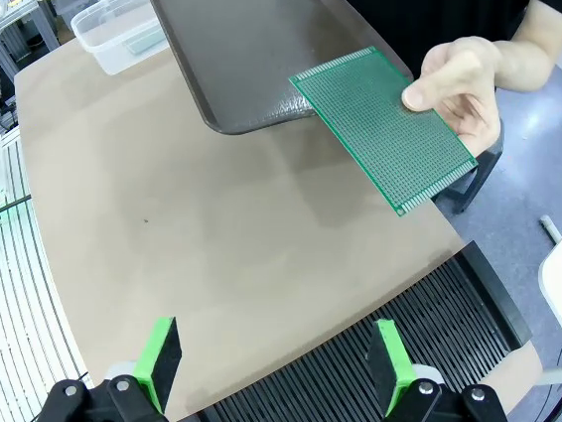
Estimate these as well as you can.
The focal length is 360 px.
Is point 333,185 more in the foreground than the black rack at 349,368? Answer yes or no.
No.
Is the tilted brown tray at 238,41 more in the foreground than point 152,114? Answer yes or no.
Yes.
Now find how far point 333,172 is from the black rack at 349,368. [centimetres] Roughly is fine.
31 centimetres.
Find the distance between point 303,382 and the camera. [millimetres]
419 millimetres.
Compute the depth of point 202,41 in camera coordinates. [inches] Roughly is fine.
17 inches.
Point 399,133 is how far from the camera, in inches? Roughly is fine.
10 inches.
